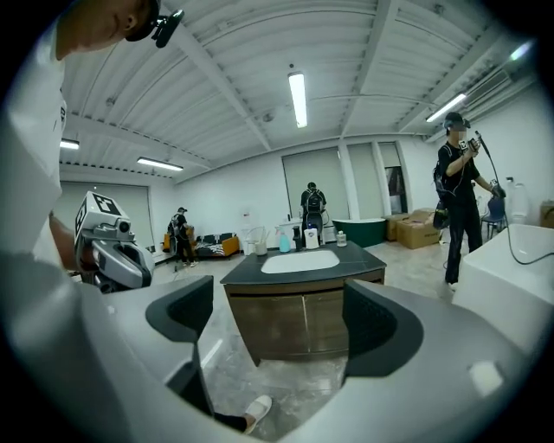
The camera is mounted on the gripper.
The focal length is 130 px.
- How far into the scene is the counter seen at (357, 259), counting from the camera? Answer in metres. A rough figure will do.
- Approximately 0.63 m.
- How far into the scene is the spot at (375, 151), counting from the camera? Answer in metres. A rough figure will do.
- Approximately 2.92 m.
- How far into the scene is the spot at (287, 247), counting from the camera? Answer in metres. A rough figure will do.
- Approximately 0.97 m.
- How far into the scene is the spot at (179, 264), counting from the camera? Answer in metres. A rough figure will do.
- Approximately 3.23 m.
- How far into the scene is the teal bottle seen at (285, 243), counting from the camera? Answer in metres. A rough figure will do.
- Approximately 0.97 m.
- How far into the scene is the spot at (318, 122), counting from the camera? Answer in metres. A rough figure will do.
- Approximately 2.57 m.
